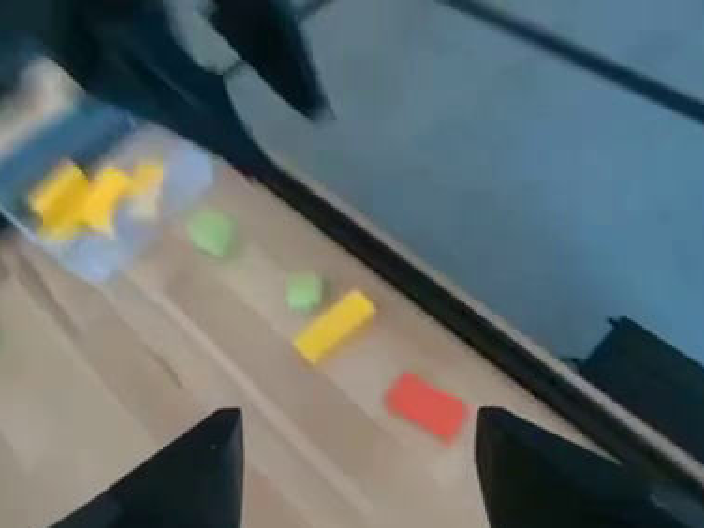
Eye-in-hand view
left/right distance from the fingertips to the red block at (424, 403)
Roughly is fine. 8 cm right
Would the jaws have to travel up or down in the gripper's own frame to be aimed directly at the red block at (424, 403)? down
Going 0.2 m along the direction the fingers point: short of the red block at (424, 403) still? yes
